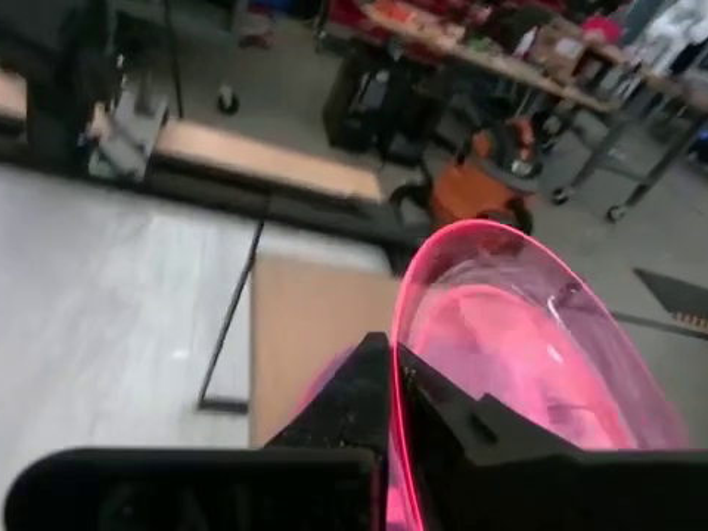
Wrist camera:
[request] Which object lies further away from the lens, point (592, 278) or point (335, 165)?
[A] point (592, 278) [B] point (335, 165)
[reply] [A] point (592, 278)
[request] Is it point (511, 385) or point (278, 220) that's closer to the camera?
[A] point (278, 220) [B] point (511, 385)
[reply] [B] point (511, 385)
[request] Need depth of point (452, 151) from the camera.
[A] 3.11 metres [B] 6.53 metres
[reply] [A] 3.11 metres
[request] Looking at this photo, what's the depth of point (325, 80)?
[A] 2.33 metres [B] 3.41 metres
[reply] [B] 3.41 metres
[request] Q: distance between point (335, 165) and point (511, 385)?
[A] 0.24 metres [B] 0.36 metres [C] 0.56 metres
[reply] [C] 0.56 metres
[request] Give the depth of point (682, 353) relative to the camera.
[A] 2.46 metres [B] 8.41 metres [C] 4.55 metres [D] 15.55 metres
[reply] [A] 2.46 metres
